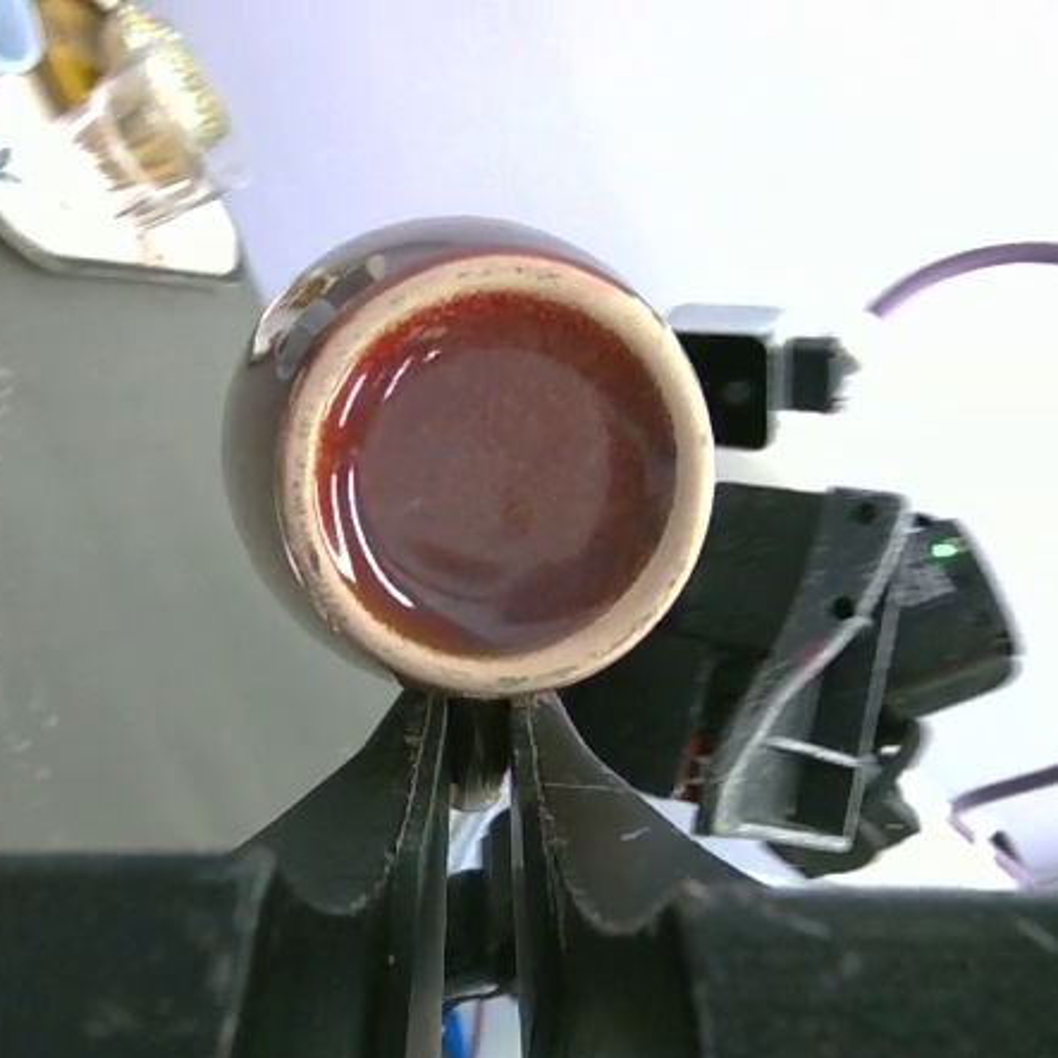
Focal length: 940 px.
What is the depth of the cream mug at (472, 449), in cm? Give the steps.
True size ≈ 4.2 cm
Edges: (375, 667), (565, 244)
Size in pixels = sqrt((565 - 375)^2 + (667 - 244)^2) = 464 px
Depth = focal length * true size / size in pixels = 940 * 4.2 / 464 = 8.5 cm
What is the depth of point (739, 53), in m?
0.664
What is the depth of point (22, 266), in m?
0.466
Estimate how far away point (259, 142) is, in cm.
76.3
